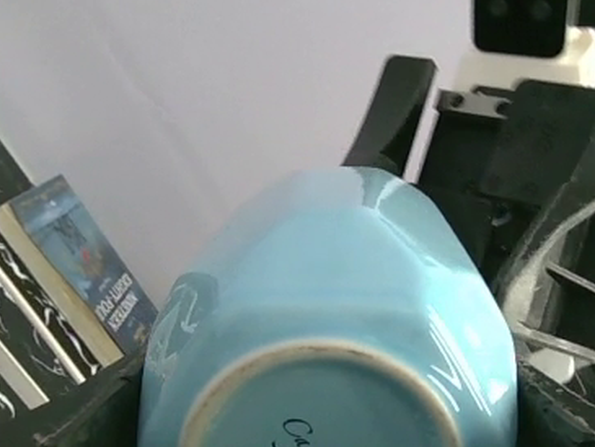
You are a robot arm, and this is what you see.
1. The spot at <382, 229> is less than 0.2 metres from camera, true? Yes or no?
yes
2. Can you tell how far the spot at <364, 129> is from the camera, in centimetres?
25.1
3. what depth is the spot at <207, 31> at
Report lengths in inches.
28.8
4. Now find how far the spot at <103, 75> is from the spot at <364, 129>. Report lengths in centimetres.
57.3
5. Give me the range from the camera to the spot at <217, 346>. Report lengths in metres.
0.098
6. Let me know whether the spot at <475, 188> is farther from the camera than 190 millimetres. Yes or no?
yes
